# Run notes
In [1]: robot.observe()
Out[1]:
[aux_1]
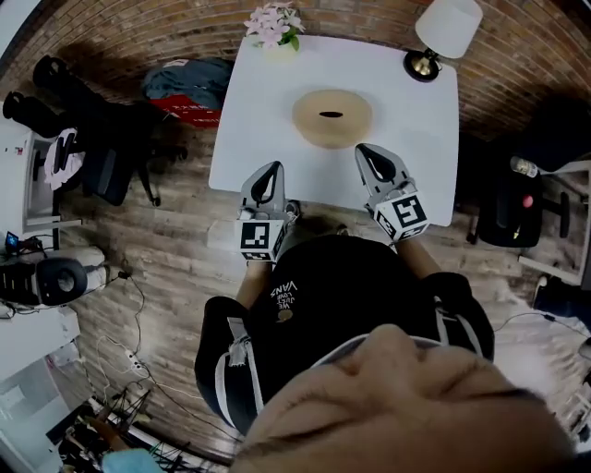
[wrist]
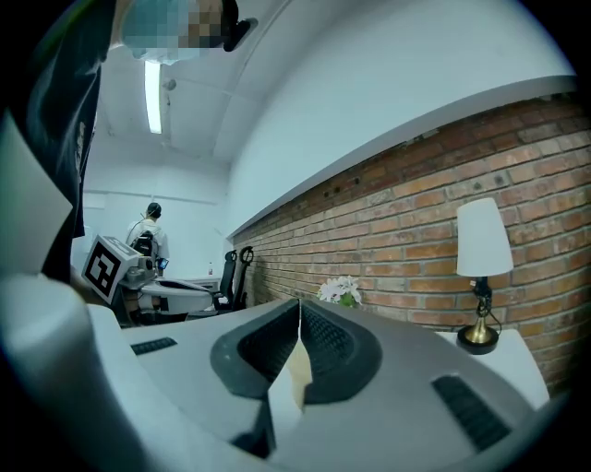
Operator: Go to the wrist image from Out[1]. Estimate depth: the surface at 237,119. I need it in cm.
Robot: 167.3 centimeters, roughly.
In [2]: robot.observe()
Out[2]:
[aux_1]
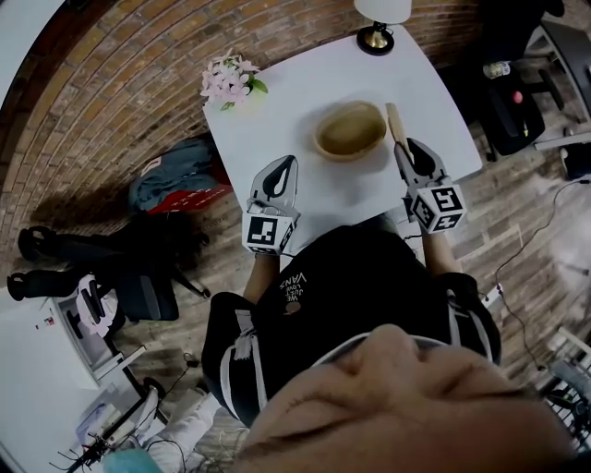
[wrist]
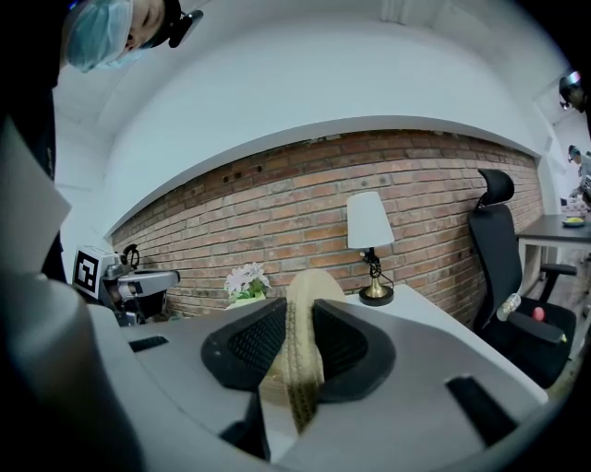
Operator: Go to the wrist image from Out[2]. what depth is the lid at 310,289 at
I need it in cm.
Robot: About 12.4 centimeters from the camera.
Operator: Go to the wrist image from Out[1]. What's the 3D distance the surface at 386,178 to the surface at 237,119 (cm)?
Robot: ~230.3 centimeters
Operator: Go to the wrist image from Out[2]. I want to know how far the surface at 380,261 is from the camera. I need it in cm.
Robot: I'd estimate 53.8 centimeters.
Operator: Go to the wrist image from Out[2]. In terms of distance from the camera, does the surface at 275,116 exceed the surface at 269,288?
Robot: no
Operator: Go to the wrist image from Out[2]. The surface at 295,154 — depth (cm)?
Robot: It's roughly 58.8 centimeters from the lens.
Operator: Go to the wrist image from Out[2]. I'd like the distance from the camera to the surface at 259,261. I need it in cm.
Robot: Its depth is about 62.7 centimeters.
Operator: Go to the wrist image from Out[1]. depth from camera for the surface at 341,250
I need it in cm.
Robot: 66.3 centimeters from the camera.
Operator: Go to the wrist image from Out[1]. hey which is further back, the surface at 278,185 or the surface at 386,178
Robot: Probably the surface at 278,185.
